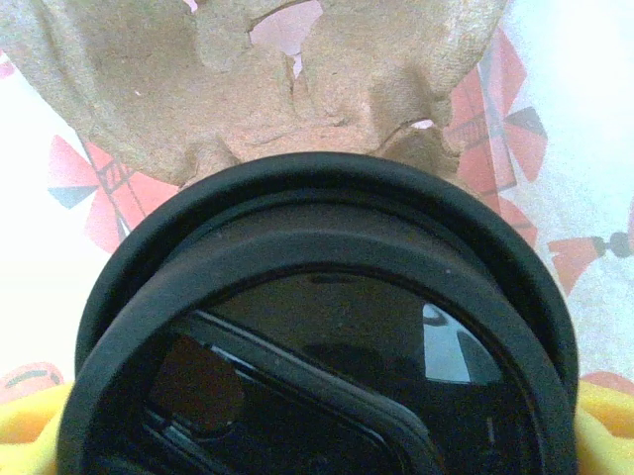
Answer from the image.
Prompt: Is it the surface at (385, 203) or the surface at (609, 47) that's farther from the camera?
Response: the surface at (609, 47)

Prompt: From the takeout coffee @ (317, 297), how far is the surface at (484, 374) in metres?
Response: 0.031 meters

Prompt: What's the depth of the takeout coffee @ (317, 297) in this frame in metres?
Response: 0.063 meters

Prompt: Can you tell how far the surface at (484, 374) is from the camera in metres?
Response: 0.064 meters

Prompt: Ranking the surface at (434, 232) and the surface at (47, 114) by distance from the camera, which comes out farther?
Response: the surface at (47, 114)

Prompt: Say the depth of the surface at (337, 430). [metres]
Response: 0.065 meters

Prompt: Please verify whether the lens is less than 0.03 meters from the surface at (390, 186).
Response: no

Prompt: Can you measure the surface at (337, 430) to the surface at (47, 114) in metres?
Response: 0.201 meters

